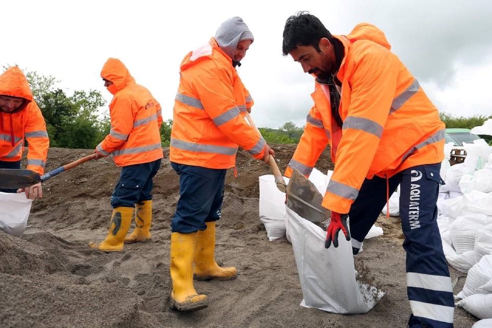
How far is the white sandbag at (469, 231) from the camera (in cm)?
323.2
